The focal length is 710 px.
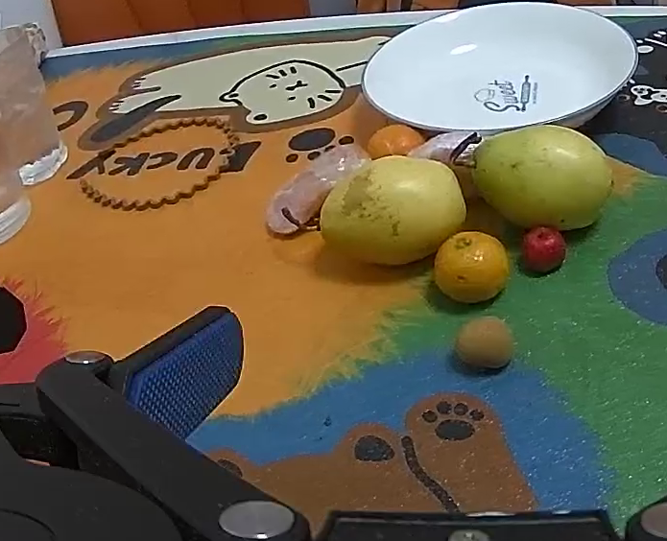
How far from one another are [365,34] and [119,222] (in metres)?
0.32

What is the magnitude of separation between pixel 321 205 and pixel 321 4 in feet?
3.24

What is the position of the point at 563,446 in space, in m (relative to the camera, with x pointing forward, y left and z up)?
(0.304, -0.099, -0.082)

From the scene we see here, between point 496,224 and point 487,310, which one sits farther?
point 496,224

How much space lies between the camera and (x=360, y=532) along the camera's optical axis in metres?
0.06

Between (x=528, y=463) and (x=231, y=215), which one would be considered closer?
(x=528, y=463)

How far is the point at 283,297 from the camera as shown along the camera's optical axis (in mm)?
425

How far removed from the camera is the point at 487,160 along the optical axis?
0.39m

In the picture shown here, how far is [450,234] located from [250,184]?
187 mm

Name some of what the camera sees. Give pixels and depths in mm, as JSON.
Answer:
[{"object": "small brown fruit", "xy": [484, 343], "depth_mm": 339}, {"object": "small red fruit", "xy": [542, 248], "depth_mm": 376}, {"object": "yellow pomelo", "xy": [390, 209], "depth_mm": 382}, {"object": "empty white bowl", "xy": [502, 79], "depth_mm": 540}]

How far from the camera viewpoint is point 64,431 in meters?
0.09

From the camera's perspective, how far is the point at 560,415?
317 mm

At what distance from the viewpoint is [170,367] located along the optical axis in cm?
11.5

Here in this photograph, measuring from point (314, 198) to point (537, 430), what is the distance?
0.686ft

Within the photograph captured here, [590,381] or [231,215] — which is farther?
[231,215]

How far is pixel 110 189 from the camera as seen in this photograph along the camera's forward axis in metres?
0.57

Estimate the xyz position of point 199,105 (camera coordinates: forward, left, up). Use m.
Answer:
(0.645, 0.127, 0.147)

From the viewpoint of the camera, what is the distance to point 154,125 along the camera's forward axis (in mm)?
635
